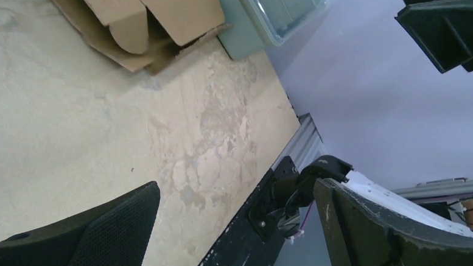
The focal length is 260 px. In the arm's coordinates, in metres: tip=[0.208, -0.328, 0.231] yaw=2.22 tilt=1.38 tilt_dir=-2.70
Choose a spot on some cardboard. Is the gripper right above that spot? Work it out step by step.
Cardboard: pixel (144, 28)
Spot straight below the gripper: (95, 220)
Gap right in the picture ≈ -0.024 m, after correcting for the viewing angle (in raw pixels, the point is right of the landing spot)
Gap up in the picture ≈ 0.219 m
Picture right, in the arm's axes = (cos(yaw), sin(yaw)) = (cos(2.22), sin(2.22)) = (-0.605, 0.797)
Picture up, in the arm's axes = (-sin(yaw), cos(yaw)) = (-0.797, -0.605)
Move = gap right × picture right + gap up × picture up = -0.024 × (-0.605, 0.797) + 0.219 × (-0.797, -0.605) = (-0.160, -0.152) m
Goal = tip + move = (0.208, -0.328) + (-0.160, -0.152) = (0.048, -0.480) m
Length of the move = √((-0.160)² + (-0.152)²) = 0.221 m
Lined up (within 0.02 m)? 0.221 ≥ 0.02, so no
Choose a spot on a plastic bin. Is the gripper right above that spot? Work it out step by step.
Plastic bin: pixel (266, 14)
Spot straight below the gripper: (95, 220)
Gap right in the picture ≈ 0.141 m
Gap up in the picture ≈ 0.346 m
Picture right, in the arm's axes = (cos(yaw), sin(yaw)) = (cos(2.22), sin(2.22)) = (-0.605, 0.797)
Picture up, in the arm's axes = (-sin(yaw), cos(yaw)) = (-0.797, -0.605)
Move = gap right × picture right + gap up × picture up = 0.141 × (-0.605, 0.797) + 0.346 × (-0.797, -0.605) = (-0.361, -0.097) m
Goal = tip + move = (0.208, -0.328) + (-0.361, -0.097) = (-0.153, -0.425) m
Length of the move = √((-0.361)² + (-0.097)²) = 0.374 m
Lined up (within 0.02 m)? 0.374 ≥ 0.02, so no
